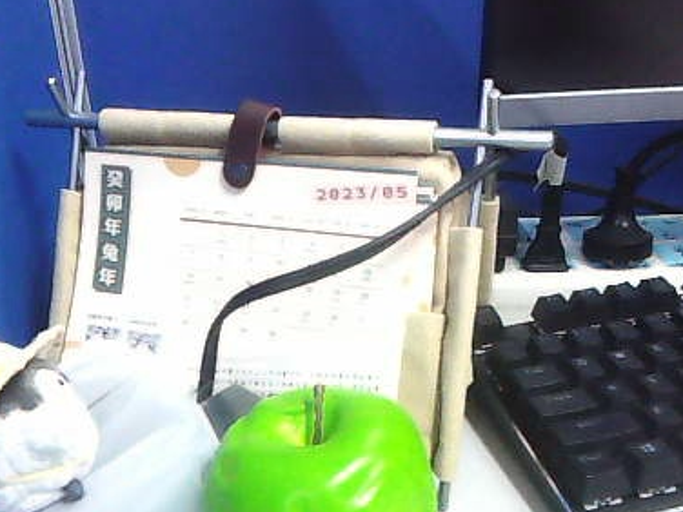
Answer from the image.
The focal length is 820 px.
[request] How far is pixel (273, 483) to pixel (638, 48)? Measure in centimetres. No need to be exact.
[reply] 27
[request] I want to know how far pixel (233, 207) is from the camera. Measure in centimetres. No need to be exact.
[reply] 37
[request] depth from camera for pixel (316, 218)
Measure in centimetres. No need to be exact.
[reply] 36
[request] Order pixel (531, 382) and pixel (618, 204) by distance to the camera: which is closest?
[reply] pixel (531, 382)
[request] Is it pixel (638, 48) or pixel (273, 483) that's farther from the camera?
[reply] pixel (638, 48)
